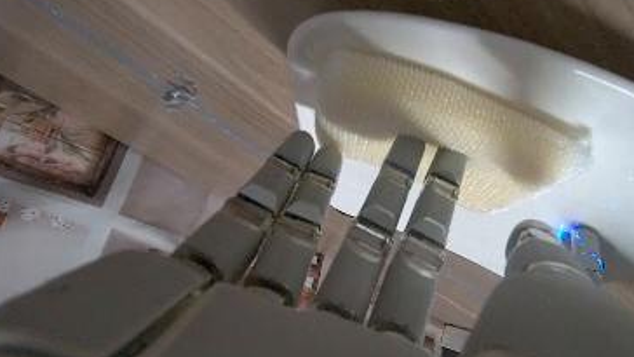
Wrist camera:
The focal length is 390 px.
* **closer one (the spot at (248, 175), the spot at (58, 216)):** the spot at (248, 175)
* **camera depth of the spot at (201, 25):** 8.5 inches
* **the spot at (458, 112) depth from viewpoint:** 5.1 inches
